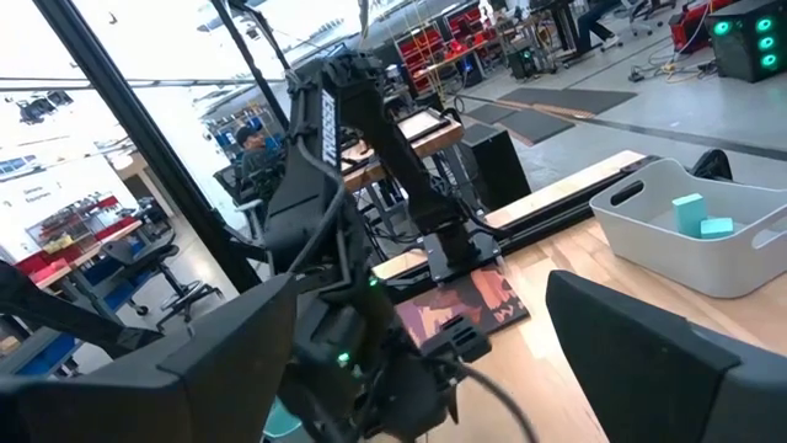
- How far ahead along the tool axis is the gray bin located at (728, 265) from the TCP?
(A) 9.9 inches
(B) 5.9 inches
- A
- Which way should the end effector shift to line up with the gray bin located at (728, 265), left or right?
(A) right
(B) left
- A
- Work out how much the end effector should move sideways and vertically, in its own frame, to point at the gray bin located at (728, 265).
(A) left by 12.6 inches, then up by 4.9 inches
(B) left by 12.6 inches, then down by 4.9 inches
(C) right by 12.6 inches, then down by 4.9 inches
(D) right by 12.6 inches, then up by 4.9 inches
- C
